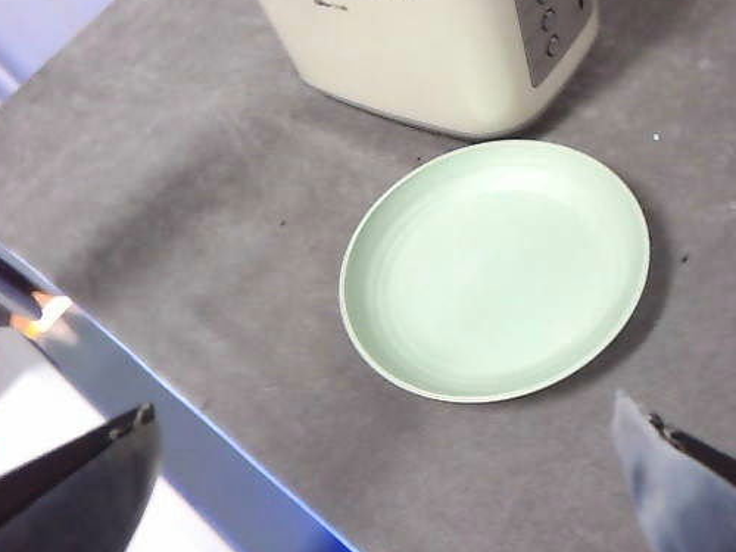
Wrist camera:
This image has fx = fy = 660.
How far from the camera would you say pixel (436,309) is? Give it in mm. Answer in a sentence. The z-distance from the camera to pixel (436,309) is 440 mm.
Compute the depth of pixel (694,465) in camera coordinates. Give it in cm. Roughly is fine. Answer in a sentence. The depth of pixel (694,465) is 10 cm.
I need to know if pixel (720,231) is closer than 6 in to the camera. No.
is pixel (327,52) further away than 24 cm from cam Yes.
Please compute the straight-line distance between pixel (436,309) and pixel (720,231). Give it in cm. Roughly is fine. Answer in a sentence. The Euclidean distance from pixel (436,309) to pixel (720,231) measures 18 cm.
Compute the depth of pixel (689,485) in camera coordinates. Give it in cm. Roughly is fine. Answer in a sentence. In this image, the depth of pixel (689,485) is roughly 11 cm.
